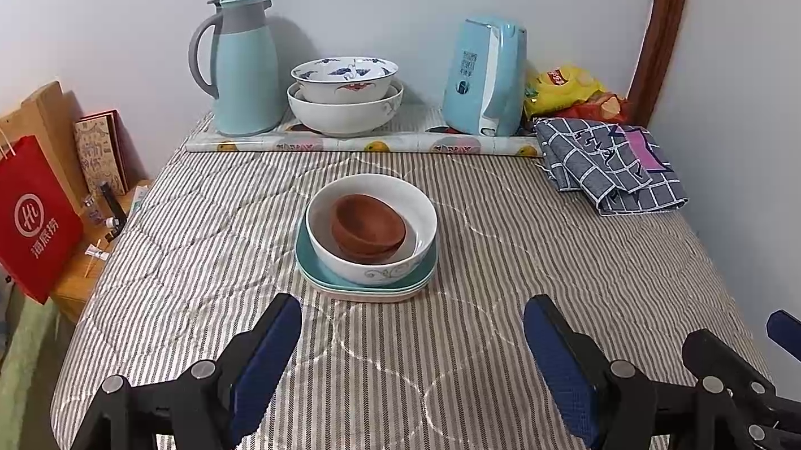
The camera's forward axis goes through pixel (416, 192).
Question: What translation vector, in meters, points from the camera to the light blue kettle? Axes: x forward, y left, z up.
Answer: (0.516, -0.119, 0.205)

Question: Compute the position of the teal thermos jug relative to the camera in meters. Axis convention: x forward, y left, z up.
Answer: (0.471, 0.267, 0.226)

